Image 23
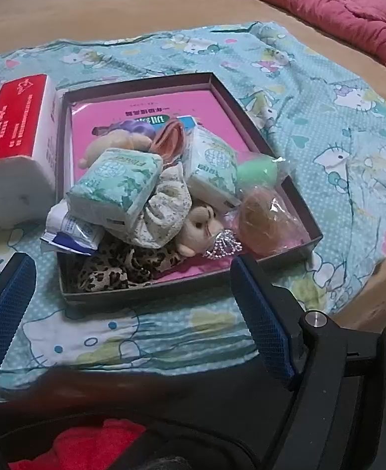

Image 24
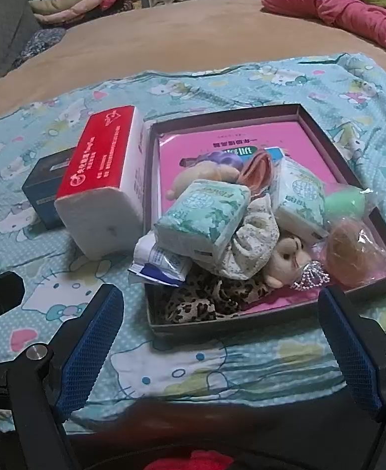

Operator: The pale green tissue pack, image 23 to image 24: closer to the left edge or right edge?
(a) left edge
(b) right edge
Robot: b
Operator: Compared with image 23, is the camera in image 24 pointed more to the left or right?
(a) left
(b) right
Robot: a
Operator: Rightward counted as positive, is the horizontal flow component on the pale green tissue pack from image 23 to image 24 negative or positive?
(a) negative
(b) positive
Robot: b
